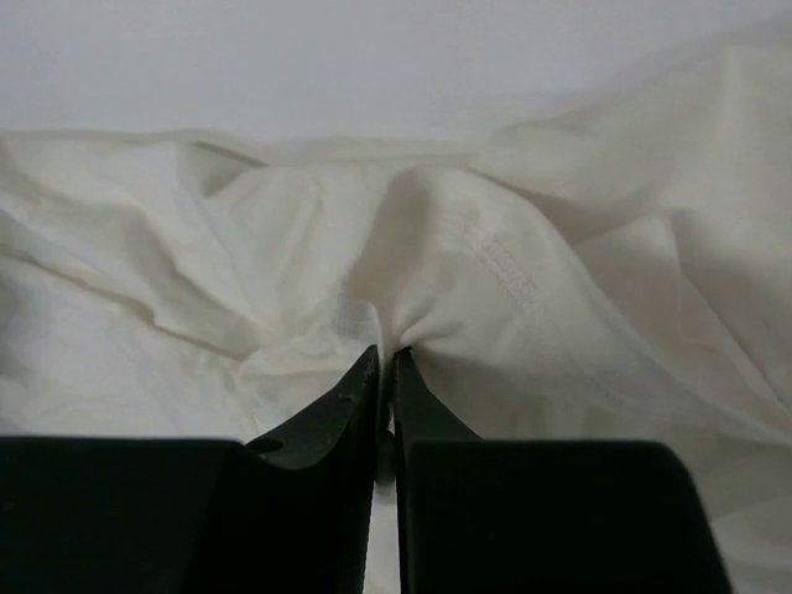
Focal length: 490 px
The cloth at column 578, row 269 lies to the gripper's right.
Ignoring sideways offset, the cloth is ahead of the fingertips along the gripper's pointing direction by 23 millimetres.
